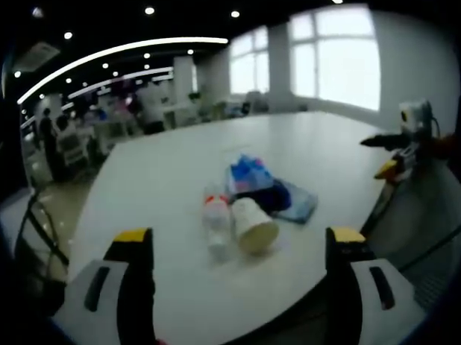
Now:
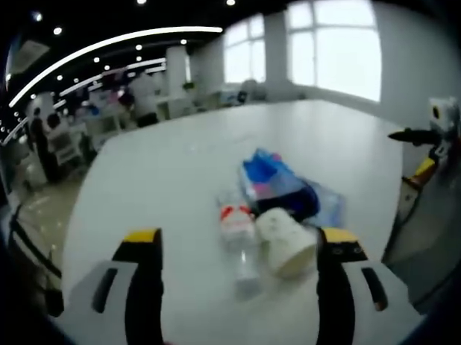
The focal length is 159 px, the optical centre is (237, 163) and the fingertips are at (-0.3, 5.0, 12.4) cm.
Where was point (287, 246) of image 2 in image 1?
[247, 221]
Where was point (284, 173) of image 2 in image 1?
[257, 173]
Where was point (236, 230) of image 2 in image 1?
[214, 211]
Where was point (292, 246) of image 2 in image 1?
[251, 221]
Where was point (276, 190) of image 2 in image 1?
[251, 186]
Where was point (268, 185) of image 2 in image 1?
[246, 183]
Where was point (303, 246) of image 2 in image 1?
[260, 221]
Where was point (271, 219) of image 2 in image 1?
[240, 204]
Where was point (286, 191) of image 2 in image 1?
[260, 187]
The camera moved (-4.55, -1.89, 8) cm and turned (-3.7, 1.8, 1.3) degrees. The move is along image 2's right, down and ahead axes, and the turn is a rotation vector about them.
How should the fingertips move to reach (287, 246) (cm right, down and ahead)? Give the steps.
In image 1: (247, 221)
Lens distortion: too large to triangulate
Estimated depth ≈ 15.1 cm
Right of the camera ≈ 5.4 cm
Down from the camera ≈ 9.0 cm
From the fingertips = (right, down, depth) − fingertips = (5.4, 9.0, 15.1) − (-0.3, 5.0, 12.4) = (5.7, 4.0, 2.7) cm
Would closing now pinch that exact spot? no
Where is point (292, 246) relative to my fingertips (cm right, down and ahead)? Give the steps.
In image 1: (251, 221)
Lens distortion: too large to triangulate
Estimated depth ≈ 14.8 cm
Right of the camera ≈ 5.9 cm
Down from the camera ≈ 8.9 cm
From the fingertips = (right, down, depth) − fingertips = (5.9, 8.9, 14.8) − (-0.3, 5.0, 12.4) = (6.2, 3.9, 2.4) cm
Would closing now pinch that exact spot? no
